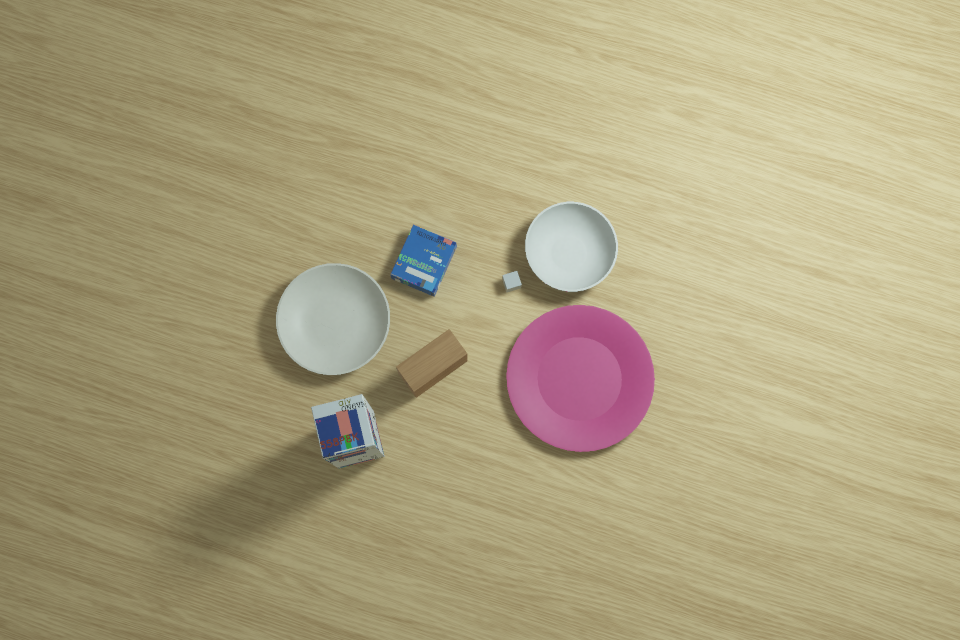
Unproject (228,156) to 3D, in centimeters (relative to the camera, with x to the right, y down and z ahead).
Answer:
(-38.8, -25.2, 172.7)

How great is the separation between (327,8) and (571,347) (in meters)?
0.664

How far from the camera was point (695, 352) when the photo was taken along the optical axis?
1676 millimetres

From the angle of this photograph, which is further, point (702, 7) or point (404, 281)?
point (702, 7)

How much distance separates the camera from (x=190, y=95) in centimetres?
174.6

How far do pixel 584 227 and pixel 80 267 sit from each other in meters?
0.763

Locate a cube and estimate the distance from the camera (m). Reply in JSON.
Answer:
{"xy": [511, 281], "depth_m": 1.670}

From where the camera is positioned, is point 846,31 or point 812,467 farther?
point 846,31

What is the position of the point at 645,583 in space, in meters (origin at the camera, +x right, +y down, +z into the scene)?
(0.237, 0.378, 1.608)

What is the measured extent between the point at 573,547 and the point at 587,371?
0.844 ft

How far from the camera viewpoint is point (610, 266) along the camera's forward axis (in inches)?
65.39

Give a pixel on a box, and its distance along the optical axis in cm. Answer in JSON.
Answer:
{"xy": [347, 431], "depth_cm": 145.2}

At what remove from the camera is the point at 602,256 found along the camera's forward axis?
1689mm

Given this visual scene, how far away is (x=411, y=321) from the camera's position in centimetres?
167.9

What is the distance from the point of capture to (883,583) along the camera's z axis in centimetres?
161.2

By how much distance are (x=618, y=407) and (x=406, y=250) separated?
391 millimetres

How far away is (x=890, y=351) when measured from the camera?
5.512 ft

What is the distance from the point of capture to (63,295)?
1.680 m

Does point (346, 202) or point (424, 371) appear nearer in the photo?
point (424, 371)
